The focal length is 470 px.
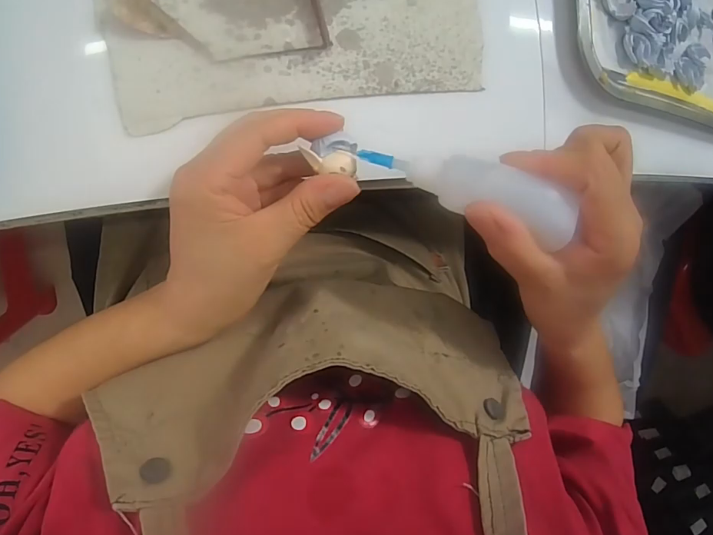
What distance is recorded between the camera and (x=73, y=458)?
0.194 m

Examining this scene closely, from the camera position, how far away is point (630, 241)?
7.55 inches

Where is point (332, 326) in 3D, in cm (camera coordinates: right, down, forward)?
(-1.1, 2.6, 21.0)

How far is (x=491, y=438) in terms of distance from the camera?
0.743ft

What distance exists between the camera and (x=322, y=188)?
0.718ft

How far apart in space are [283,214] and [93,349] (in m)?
0.145

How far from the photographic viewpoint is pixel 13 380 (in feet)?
0.825

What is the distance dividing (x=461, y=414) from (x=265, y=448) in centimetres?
9.7

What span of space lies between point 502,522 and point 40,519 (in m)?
0.215

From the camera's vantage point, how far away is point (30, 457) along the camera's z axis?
0.201 m

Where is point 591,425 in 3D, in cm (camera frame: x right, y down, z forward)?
(18.4, 11.2, 30.9)

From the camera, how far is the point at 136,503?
0.527 feet

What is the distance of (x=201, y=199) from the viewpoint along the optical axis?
203 mm

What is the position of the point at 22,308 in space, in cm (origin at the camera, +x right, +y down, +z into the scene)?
(-70.6, 8.9, 82.0)

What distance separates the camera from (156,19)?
22.7 cm
